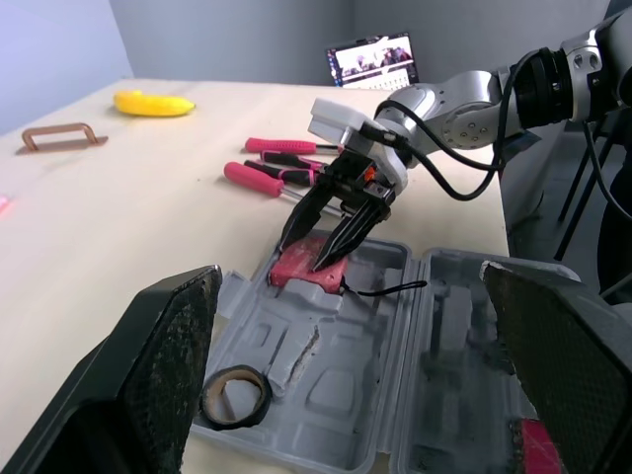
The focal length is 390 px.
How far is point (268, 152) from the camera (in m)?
0.52
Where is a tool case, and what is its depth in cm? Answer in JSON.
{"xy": [402, 374], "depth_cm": 24.2}
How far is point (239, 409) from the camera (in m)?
0.23
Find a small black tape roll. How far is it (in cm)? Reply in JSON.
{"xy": [240, 372], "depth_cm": 25.0}
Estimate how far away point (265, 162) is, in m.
0.52
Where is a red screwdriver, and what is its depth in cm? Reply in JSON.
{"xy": [247, 177], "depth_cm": 46.5}
